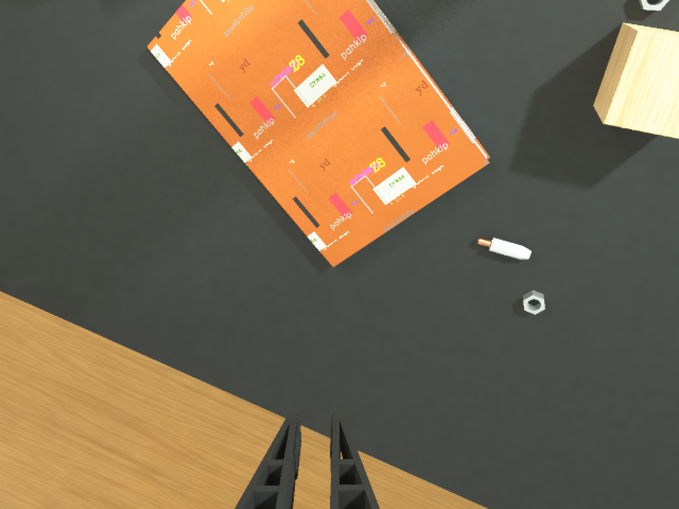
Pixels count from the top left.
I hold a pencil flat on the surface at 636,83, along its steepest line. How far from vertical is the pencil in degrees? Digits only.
90

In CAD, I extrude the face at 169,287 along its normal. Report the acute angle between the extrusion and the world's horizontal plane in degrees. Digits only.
90

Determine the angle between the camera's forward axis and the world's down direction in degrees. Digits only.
31

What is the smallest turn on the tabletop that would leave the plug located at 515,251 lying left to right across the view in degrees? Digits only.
10

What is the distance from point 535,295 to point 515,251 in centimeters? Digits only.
4.4

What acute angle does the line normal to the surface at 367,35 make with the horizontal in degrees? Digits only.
90

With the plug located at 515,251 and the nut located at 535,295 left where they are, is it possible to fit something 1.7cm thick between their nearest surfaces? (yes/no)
Yes

